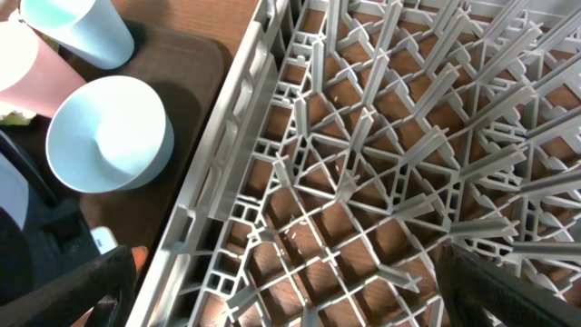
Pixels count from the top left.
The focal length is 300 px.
<question>Is more or less of the light blue cup at pixel x=110, y=137 found on the photo's left half than on its right half?</question>
<answer>more</answer>
<question>Which half of the frame is the better place to drop a tool that must not touch the light blue cup at pixel x=110, y=137, right or left?</question>
<answer>right</answer>
<question>With scissors working down from the picture's top, which of the light blue cup at pixel x=110, y=137 or the pink cup at pixel x=39, y=78 do they reach first?</question>
<answer>the pink cup</answer>
